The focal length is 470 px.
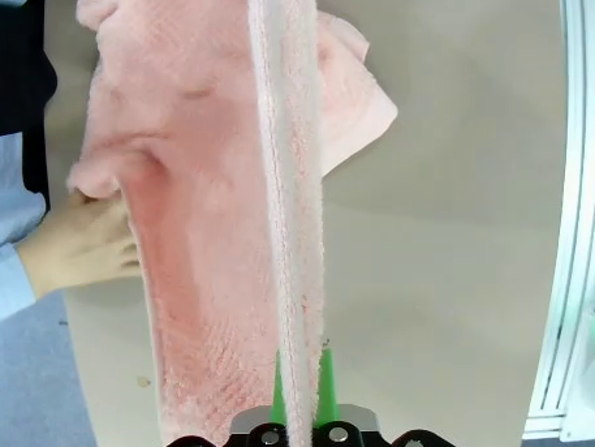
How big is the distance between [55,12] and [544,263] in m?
0.64

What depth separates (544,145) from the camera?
453mm

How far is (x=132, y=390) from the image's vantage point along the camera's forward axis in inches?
22.48

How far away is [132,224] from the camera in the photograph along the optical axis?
0.44 metres

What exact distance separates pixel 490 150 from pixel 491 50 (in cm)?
10.6

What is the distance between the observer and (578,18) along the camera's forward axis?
1.775 ft

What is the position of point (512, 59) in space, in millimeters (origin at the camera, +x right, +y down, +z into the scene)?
(223, -174, 440)

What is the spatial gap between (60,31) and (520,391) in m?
0.71

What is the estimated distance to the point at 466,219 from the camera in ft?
1.57

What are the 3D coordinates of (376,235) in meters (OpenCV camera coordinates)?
(0.084, 0.012, 0.494)

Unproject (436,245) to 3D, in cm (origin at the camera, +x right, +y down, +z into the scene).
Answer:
(14.9, 2.3, 48.9)

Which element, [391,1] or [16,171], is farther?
[16,171]

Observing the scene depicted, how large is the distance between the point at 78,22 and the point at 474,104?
0.45 m

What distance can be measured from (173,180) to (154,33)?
0.15 meters

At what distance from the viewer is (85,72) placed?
0.49 meters

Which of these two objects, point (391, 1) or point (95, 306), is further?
point (95, 306)

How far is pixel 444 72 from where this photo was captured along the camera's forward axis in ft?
1.48

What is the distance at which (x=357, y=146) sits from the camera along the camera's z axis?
44.8 cm

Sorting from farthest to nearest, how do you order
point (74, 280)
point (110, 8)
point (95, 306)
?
point (95, 306), point (74, 280), point (110, 8)

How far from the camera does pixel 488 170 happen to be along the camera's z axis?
466mm

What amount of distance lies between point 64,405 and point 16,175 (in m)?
1.55

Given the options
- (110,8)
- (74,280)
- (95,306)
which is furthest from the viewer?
(95,306)
